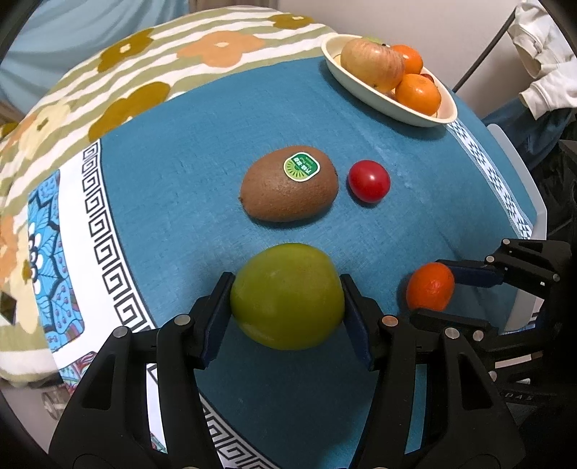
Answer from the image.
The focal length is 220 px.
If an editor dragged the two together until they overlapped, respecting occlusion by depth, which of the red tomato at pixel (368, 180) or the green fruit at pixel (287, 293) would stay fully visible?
the green fruit
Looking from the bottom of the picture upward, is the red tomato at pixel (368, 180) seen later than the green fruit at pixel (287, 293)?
yes
